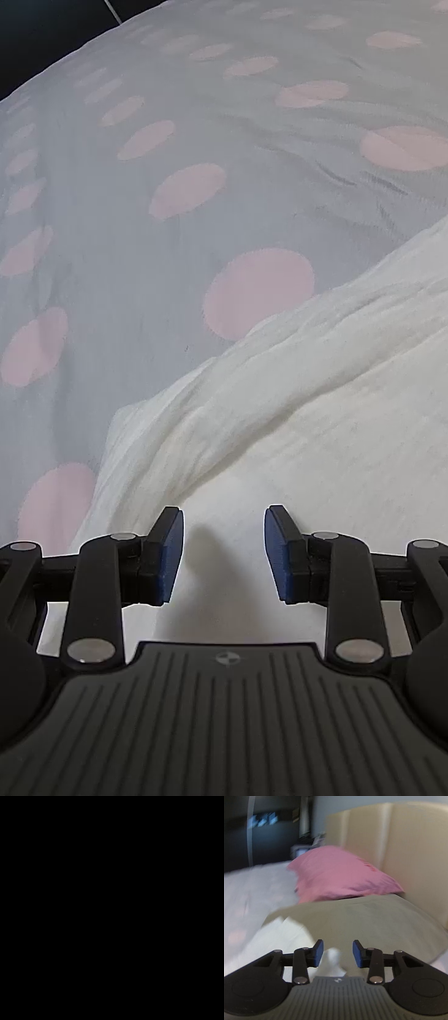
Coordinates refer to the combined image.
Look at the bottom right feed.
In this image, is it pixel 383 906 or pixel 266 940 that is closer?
pixel 266 940

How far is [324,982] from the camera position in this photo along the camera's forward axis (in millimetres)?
54

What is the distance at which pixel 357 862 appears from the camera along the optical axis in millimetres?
592

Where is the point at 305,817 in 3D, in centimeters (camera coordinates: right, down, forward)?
(-52.4, -155.4, 179.9)

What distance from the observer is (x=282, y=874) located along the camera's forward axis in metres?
0.857

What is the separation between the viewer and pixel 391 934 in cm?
27.0

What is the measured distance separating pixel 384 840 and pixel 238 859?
2179 mm

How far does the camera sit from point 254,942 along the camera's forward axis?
0.217 m

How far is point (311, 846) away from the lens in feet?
4.896

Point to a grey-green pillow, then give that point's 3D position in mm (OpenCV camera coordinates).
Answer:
(367,920), at (74, 29, 303)

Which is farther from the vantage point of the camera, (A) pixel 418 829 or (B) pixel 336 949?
(A) pixel 418 829

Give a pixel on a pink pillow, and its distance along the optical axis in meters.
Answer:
(339, 877), 0.520 meters

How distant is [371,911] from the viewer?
33.8 centimetres

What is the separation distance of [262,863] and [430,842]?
7.247 feet

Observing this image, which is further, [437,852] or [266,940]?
[437,852]

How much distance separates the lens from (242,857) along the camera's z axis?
5.296 feet

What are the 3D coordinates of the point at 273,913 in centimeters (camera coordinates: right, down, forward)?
(-16.0, 1.4, 30.4)

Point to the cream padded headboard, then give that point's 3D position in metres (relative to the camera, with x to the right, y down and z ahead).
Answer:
(418, 853), at (0.380, -0.258, 0.471)

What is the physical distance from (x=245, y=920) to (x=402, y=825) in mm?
815

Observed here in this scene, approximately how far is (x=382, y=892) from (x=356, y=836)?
552 mm
